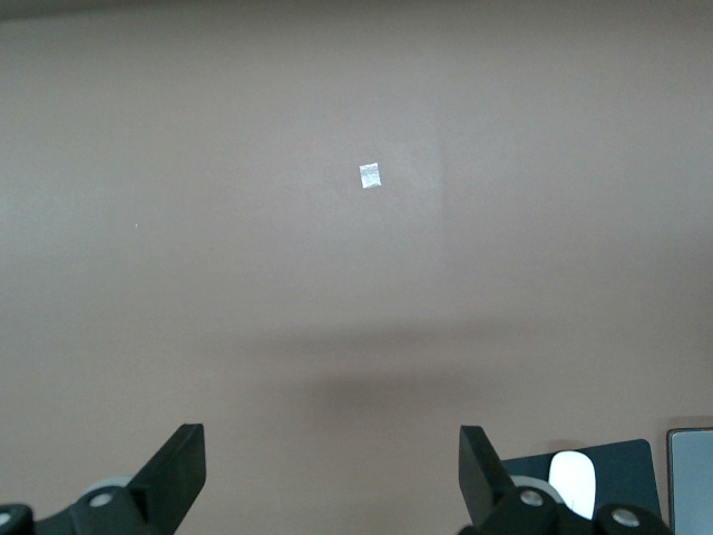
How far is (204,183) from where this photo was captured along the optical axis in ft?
1.887

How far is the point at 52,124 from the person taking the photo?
22.83 inches

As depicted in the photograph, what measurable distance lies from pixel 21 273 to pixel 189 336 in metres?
0.258

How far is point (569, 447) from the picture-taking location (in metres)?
0.577

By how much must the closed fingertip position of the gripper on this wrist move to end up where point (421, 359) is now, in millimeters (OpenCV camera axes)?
(93, 55, 416)

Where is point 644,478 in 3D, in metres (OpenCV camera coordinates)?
(0.377, 0.273, 0.567)

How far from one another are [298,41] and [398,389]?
473mm

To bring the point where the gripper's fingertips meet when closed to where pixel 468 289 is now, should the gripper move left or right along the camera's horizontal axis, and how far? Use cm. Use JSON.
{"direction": "right", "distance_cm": 15.3}

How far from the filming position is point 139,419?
618 mm

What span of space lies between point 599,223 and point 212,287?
517mm

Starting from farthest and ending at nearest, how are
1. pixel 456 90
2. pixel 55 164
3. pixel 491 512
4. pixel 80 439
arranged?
1. pixel 80 439
2. pixel 55 164
3. pixel 456 90
4. pixel 491 512

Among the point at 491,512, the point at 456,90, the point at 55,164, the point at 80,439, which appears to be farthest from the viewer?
the point at 80,439

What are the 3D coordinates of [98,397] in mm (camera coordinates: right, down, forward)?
(-378, 181, 619)

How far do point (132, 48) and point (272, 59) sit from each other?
18.8cm

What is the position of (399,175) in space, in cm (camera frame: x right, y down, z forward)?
(5.1, -12.5, 55.7)

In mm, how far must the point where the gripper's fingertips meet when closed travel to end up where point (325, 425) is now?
462

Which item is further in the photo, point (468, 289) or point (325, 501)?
point (325, 501)

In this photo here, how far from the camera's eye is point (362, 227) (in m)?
0.568

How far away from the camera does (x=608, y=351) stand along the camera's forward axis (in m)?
0.562

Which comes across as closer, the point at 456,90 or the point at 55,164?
the point at 456,90

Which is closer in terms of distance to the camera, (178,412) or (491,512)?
(491,512)

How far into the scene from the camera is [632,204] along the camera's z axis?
541mm

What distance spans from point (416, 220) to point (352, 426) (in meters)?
0.295

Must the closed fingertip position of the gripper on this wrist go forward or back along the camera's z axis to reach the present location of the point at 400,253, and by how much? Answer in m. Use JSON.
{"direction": "forward", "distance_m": 0.404}

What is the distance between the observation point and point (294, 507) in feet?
2.015

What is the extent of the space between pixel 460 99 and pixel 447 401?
0.395 m

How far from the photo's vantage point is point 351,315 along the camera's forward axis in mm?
581
